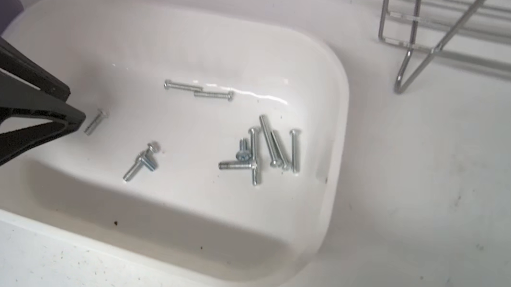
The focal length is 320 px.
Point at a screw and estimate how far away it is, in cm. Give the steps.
Position in the image: (169, 84)
Edge pixels: (164, 84), (202, 87)
Apparent size = √((202 − 164)² + (87 − 84)²) = 38 px
True size ≈ 3.3 cm
Distance from the camera = focal length × true size ÷ apparent size = 320 × 3.3 ÷ 38 = 27.8 cm
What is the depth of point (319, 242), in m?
0.163
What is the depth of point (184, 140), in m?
0.261
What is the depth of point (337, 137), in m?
0.183
